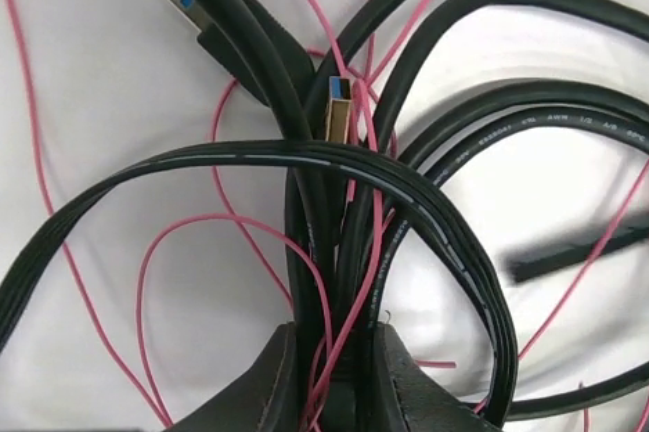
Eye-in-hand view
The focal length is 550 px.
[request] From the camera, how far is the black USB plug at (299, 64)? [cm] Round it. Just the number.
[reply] 13
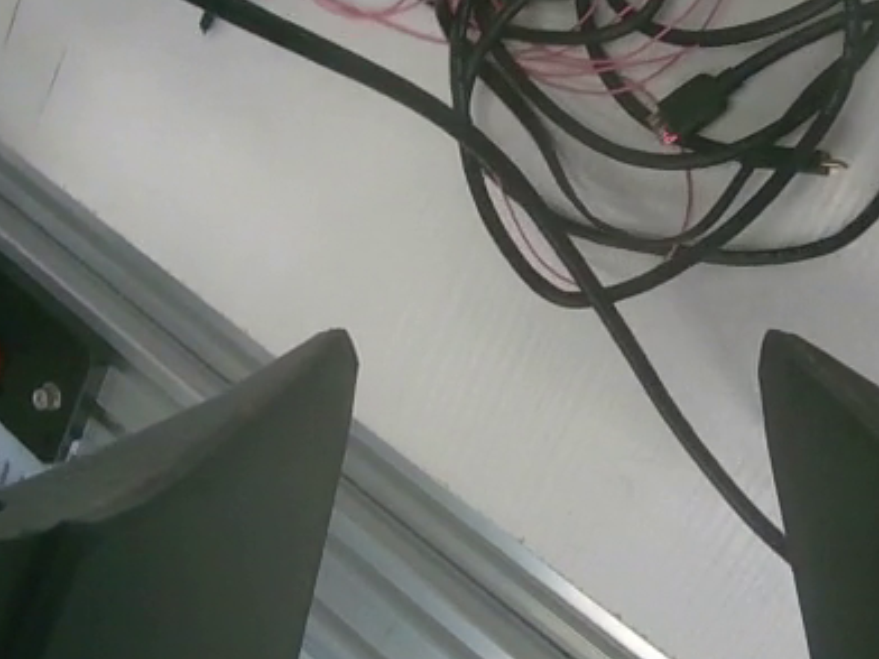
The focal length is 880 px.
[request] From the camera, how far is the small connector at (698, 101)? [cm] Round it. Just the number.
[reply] 29
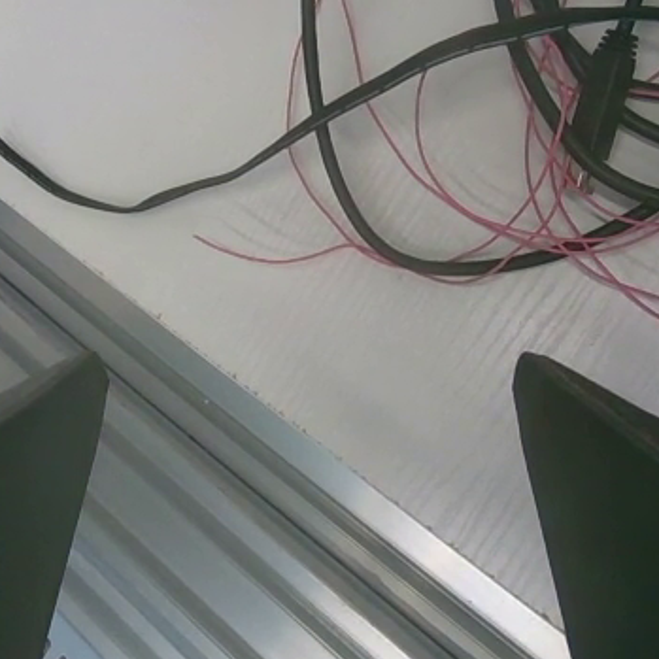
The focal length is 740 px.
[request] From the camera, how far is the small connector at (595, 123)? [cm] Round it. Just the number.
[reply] 24
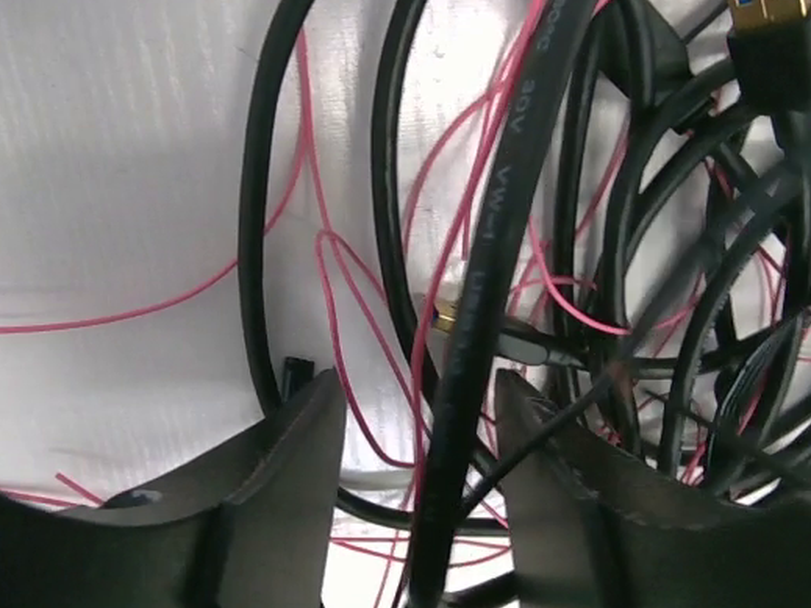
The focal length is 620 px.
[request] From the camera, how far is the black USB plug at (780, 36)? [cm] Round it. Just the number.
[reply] 12
